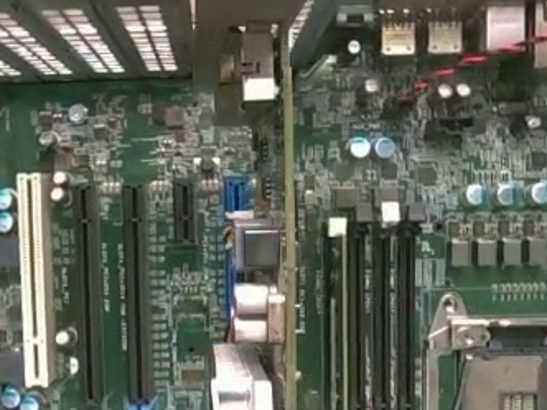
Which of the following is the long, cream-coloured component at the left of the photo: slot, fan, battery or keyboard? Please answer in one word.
Slot
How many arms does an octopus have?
An octopus has eight arms.
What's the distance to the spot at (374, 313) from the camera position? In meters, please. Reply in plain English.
0.268 m or so.
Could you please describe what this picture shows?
The picture shows the inside of a computer, with a green circuit board carrying slots, capacitors and connectors, and another board standing upright near the centre.
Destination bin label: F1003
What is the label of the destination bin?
The destination bin is labelled F1003.
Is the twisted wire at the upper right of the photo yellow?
No, the wire at the upper right is red and black.
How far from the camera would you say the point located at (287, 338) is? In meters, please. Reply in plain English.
It's roughly 0.125 m from the lens.
